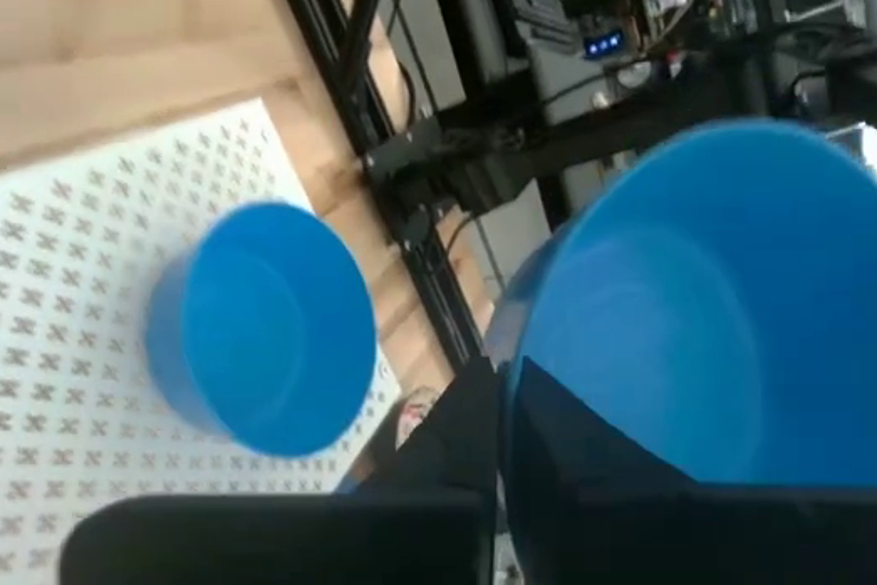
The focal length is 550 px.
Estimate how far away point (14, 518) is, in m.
0.187
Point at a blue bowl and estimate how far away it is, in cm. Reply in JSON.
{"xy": [260, 317], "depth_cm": 27.8}
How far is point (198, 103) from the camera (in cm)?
45.3
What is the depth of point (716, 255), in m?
0.145
